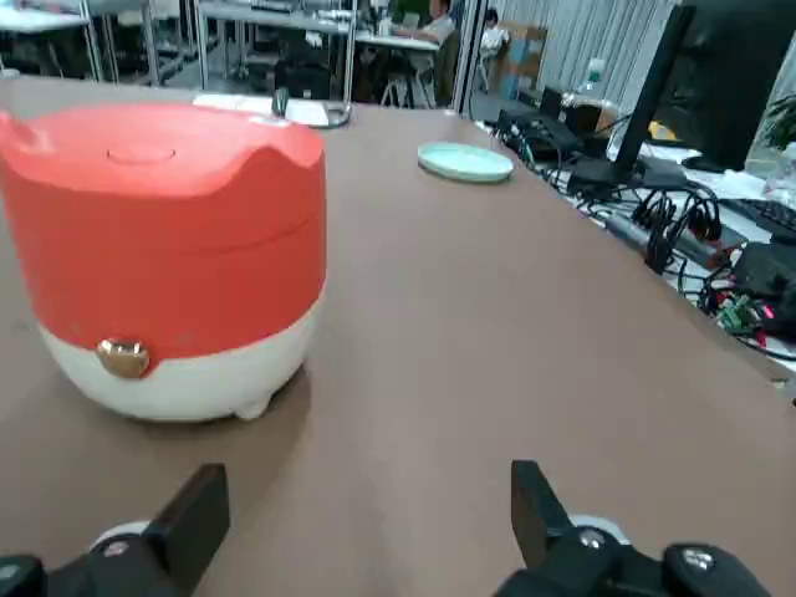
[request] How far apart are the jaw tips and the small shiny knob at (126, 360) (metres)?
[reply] 0.16
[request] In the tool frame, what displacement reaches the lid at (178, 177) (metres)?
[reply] left: 0.09, up: 0.10, forward: 0.08
